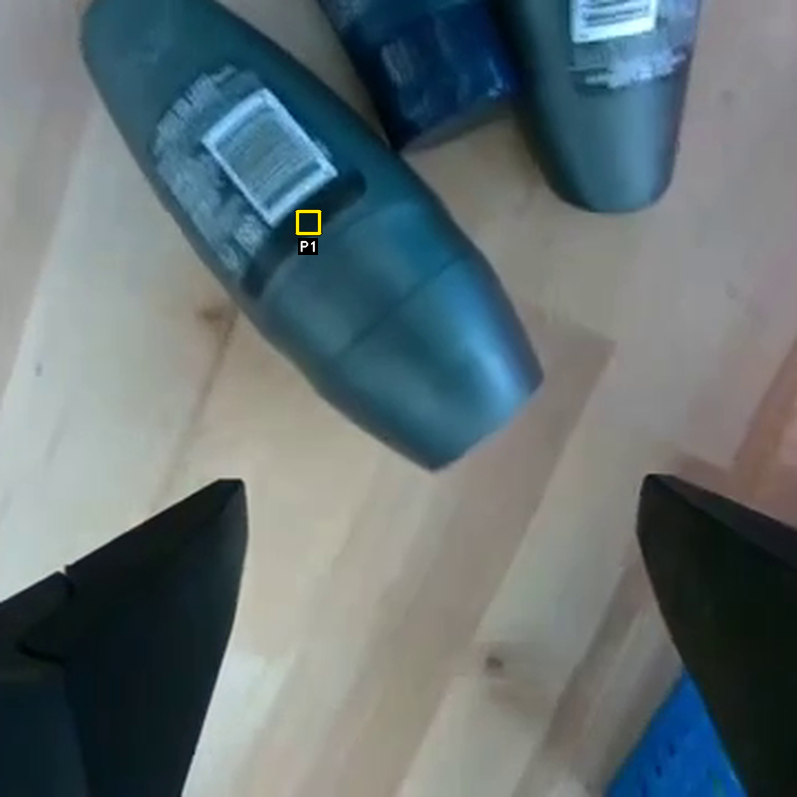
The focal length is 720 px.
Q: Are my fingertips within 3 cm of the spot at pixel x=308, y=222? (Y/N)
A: N
